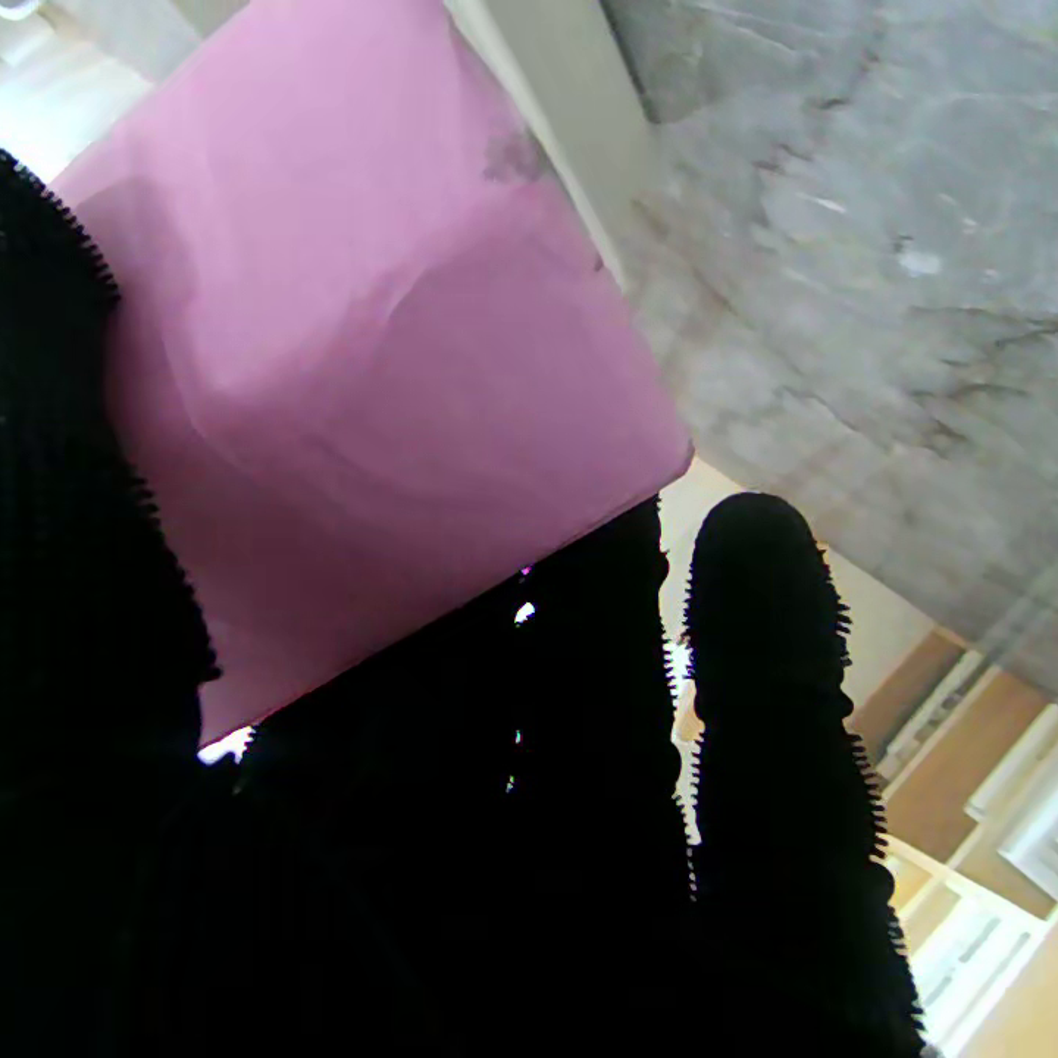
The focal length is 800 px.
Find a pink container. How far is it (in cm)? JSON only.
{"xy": [398, 420], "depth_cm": 8.4}
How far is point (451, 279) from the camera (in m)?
0.075
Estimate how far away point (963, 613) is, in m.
0.368
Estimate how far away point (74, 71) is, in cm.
78.1
